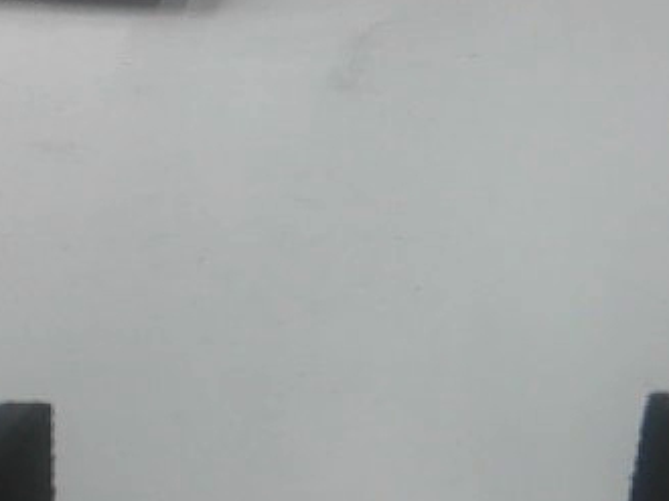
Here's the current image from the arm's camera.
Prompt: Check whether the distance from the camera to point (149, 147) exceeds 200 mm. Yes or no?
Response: yes

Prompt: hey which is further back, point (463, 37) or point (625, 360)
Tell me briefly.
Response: Looking at point (463, 37) and point (625, 360), the one further back is point (463, 37).

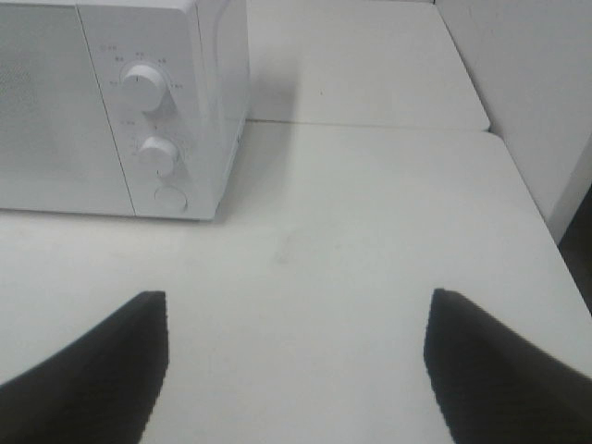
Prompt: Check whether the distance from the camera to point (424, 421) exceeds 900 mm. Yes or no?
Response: no

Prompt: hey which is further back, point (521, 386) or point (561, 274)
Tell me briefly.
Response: Looking at point (521, 386) and point (561, 274), the one further back is point (561, 274).

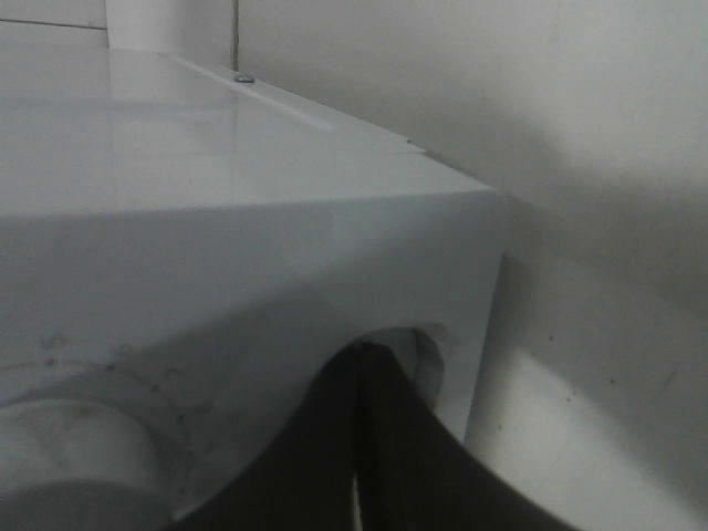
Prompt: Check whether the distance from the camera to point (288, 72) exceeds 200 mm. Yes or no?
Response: yes

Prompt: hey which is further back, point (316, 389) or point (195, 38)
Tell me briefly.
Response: Looking at point (316, 389) and point (195, 38), the one further back is point (195, 38).

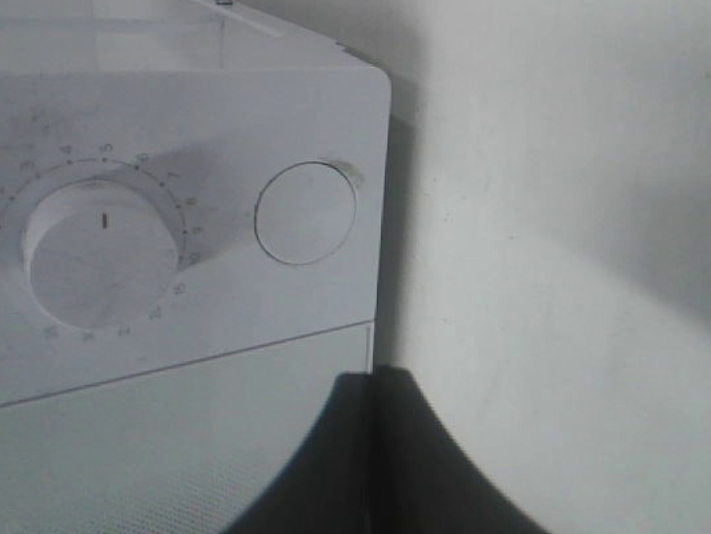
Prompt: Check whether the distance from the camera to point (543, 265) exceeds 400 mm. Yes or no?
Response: no

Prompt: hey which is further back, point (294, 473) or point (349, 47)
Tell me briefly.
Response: Looking at point (294, 473) and point (349, 47), the one further back is point (349, 47).

